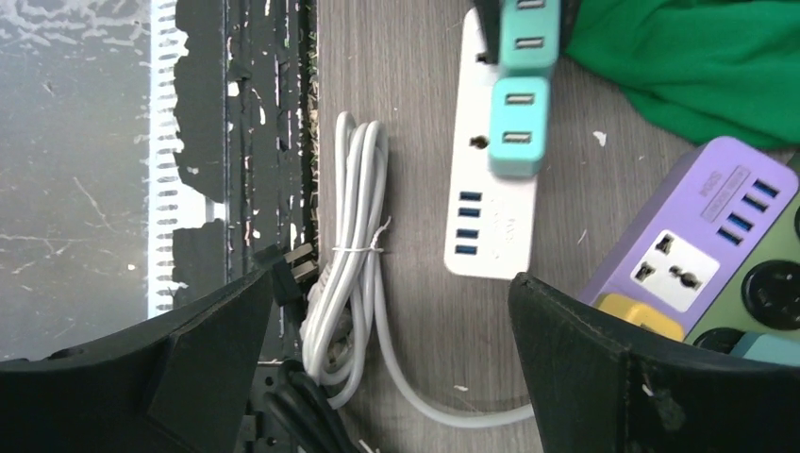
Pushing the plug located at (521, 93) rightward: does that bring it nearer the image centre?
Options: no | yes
no
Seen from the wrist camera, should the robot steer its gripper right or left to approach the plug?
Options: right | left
right
